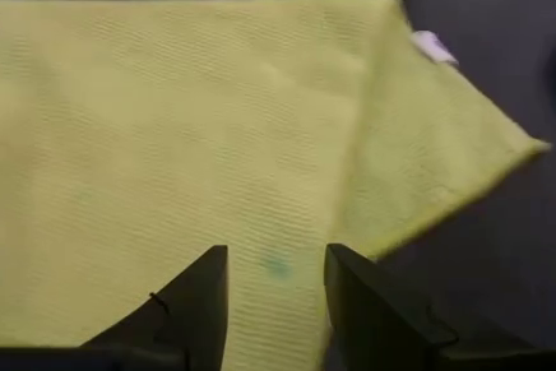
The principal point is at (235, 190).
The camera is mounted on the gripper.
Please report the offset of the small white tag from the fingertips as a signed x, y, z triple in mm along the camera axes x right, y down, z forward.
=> (85, -94, 97)
